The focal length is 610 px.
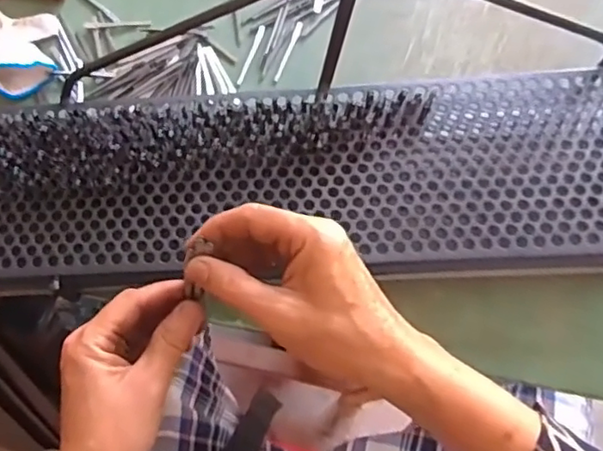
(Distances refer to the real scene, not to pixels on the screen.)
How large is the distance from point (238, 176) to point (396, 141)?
12.1 cm

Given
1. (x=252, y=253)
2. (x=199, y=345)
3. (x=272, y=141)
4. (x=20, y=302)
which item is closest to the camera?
(x=252, y=253)

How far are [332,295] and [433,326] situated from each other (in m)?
0.230

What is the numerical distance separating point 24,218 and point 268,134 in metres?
0.196

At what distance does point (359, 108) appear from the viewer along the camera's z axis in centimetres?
48.0

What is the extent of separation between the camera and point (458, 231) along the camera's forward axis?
461mm

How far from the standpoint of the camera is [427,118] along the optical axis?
48.5 cm

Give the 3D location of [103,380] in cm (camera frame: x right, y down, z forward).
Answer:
(-11.0, 8.4, 33.0)

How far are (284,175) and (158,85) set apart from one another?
170 millimetres

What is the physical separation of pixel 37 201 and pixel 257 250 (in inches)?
7.56

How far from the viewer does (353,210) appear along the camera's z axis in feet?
1.511

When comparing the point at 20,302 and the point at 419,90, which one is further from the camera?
the point at 20,302

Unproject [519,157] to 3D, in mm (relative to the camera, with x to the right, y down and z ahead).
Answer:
(153, -53, 483)

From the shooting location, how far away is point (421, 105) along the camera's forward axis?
48.4 cm

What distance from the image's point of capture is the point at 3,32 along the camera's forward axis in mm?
516

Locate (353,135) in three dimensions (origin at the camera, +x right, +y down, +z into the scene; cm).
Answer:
(3.6, -7.1, 47.5)

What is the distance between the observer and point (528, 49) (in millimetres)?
591

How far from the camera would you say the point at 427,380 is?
0.327m

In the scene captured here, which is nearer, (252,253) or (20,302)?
(252,253)

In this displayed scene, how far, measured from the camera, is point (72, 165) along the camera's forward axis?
43.8 cm

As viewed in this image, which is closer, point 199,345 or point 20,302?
point 199,345

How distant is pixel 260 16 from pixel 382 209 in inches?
9.48

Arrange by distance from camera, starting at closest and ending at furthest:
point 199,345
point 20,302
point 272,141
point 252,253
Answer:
point 252,253 < point 272,141 < point 199,345 < point 20,302
